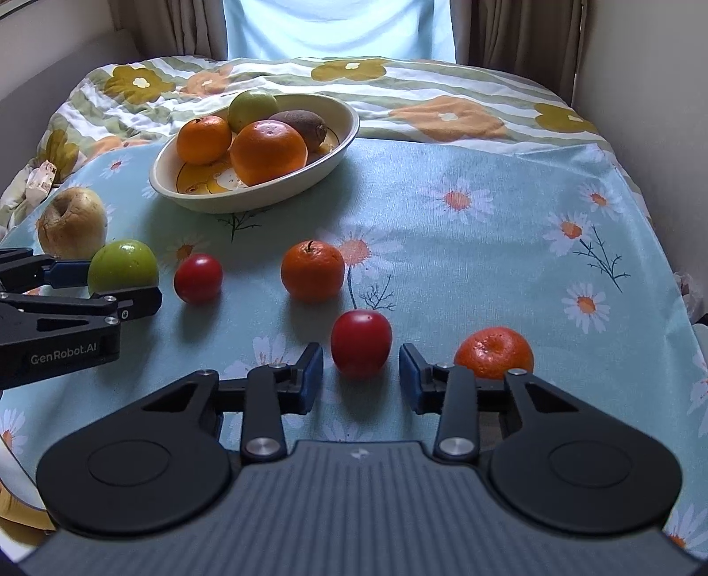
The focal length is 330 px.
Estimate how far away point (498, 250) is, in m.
0.217
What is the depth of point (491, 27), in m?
1.021
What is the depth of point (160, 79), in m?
1.056
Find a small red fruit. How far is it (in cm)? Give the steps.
Pixel: (361, 341)
Edges: (330, 344), (391, 344)
Apparent span = 391 − 330 = 61 px
True span ≈ 2.7 cm
Depth = focal length × true span ÷ apparent span = 330 × 2.7 ÷ 61 = 14.6 cm
